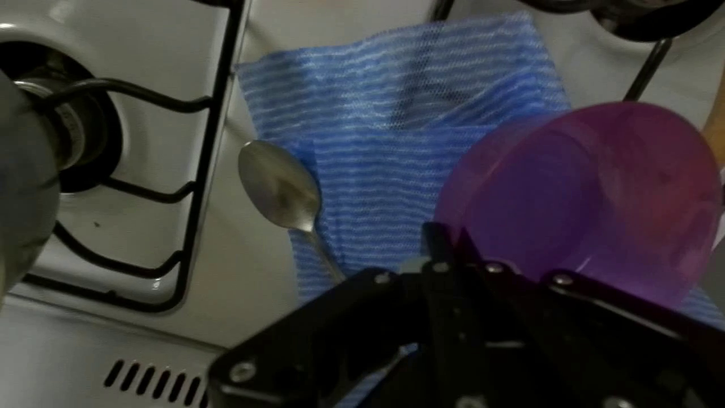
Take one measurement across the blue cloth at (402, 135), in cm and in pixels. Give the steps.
Physical size: about 14.7 cm
Opposite edges: (309, 170), (558, 79)
Size in pixels = sqrt((558 - 309)^2 + (170 - 79)^2) = 265 px
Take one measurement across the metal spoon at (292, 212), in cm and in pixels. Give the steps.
Physical size: about 3.4 cm
Opposite edges: (279, 226), (317, 190)
Size in pixels = sqrt((317 - 279)^2 + (226 - 190)^2) = 52 px
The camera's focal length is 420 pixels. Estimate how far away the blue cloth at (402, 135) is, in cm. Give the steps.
Depth = focal length * physical size / size in pixels = 420 * 14.7 / 265 = 23.3 cm
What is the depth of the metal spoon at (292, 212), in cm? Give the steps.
Depth = focal length * physical size / size in pixels = 420 * 3.4 / 52 = 27.5 cm
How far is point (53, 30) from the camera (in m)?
0.258
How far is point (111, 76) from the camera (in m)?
0.267
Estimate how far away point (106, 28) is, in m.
0.256
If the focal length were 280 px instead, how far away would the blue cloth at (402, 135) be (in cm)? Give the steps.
Depth = focal length * physical size / size in pixels = 280 * 14.7 / 265 = 15.5 cm
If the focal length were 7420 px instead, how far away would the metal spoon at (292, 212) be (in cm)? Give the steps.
Depth = focal length * physical size / size in pixels = 7420 * 3.4 / 52 = 485.2 cm
